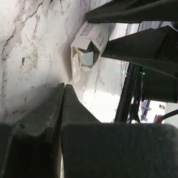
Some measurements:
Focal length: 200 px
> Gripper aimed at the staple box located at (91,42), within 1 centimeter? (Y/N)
N
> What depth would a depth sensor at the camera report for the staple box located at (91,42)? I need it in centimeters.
~16.1 centimeters
